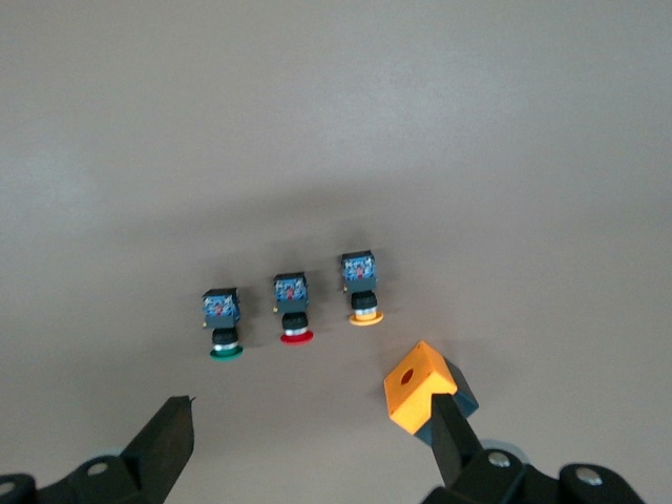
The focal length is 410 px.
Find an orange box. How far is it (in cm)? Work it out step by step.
Location: (421, 375)
Endpoints: (390, 416), (444, 359)
Span in pixels = sqrt((444 - 390)^2 + (416 - 359)^2) = 79 px
Real span ≈ 9.0 cm
Depth = focal length * real span / span in pixels = 410 * 9.0 / 79 = 46.7 cm
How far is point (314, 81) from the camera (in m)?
0.423
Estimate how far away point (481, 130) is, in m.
0.432
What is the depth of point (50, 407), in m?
0.519
